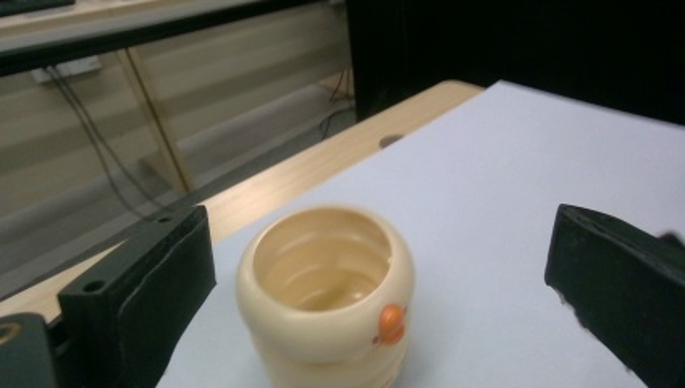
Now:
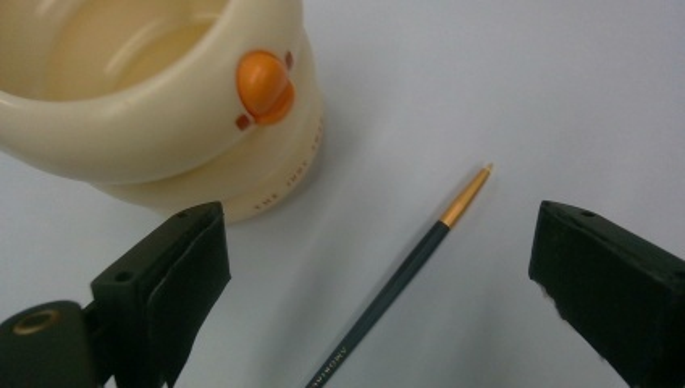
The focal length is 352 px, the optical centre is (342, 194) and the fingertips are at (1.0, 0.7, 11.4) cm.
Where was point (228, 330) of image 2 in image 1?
out of view
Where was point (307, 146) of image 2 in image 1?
[398, 366]
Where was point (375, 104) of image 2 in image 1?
[449, 347]
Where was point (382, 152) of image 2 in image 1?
out of view
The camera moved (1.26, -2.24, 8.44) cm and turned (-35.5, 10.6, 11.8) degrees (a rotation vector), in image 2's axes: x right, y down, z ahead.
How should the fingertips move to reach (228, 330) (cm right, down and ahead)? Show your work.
In image 1: out of view, so can't triangulate
Depth ≈ 16.0 cm
Right of the camera = (x − centre x) × depth / focal length = (228 − 342) × 16.0 / 352 = -5.2 cm
Down from the camera = (y − centre y) × depth / focal length = (330 − 194) × 16.0 / 352 = 6.2 cm
From the fingertips = (right, down, depth) − fingertips = (-5.2, 6.2, 16.0) − (1.0, 0.7, 11.4) = (-6.2, 5.5, 4.6) cm
Between the fingers? no
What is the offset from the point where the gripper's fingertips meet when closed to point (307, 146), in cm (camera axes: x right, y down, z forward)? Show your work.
In image 1: (398, 366)
Lens distortion: small
Without the rotation = (398, 366) rotated by (35.5, -10.6, -11.8) degrees = (338, 129)
Parallax in x = 338 − 307 = 31 px
Pixels from centre = 338 − 342 = -4 px
Depth = (focal length × move right − pixels from centre × move ahead) / parallax = (352 × 1.26 − (-4) × 8.44) / 31 = (443.52 − (-33.76)) / 31 = 477.28 / 31 = 15.4 cm
Right of the camera = (x − centre x) × depth / focal length = (307 − 342) × 15.4 / 352 = -1.5 cm
Down from the camera = (y − centre y) × depth / focal length = (146 − 194) × 15.4 / 352 = -2.1 cm
From the fingertips = (right, down, depth) − fingertips = (-1.5, -2.1, 15.4) − (1.0, 0.7, 11.4) = (-2.5, -2.8, 4.0) cm
Between the fingers? no
